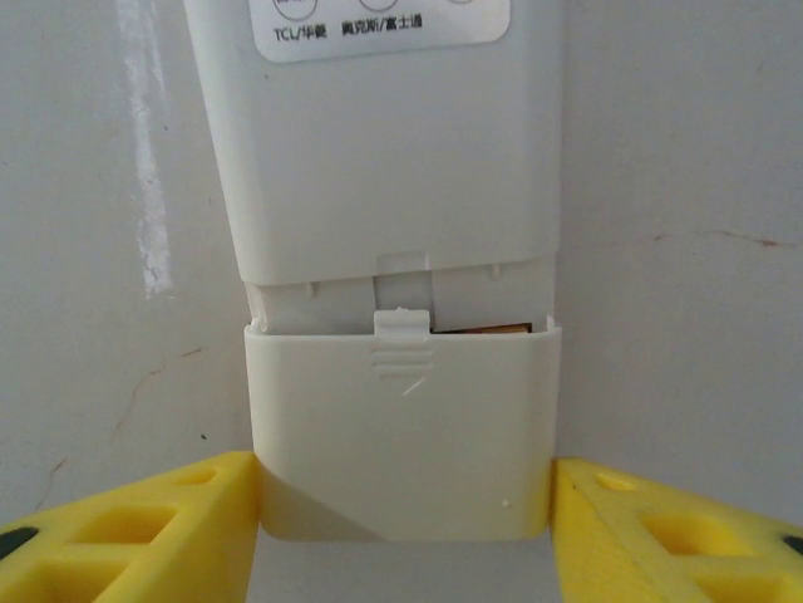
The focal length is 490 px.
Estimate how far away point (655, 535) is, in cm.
7.0
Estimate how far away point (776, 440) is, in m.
0.115
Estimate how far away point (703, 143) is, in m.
0.090
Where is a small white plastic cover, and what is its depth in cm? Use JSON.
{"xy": [403, 432], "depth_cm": 8.3}
